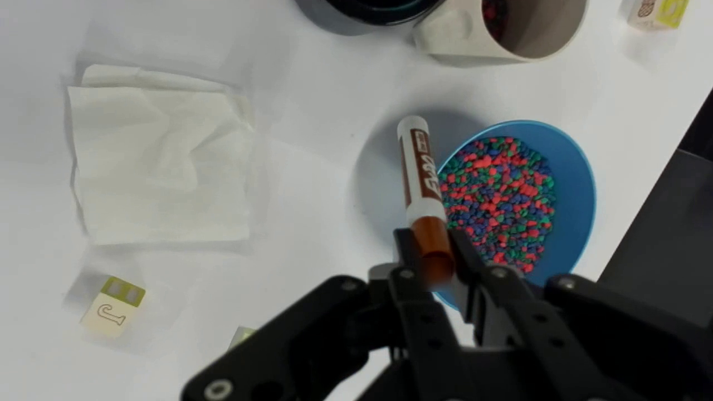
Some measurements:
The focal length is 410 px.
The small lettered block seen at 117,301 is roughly 0.030 meters across.
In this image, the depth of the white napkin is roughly 0.309 meters.
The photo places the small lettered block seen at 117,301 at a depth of 0.316 meters.
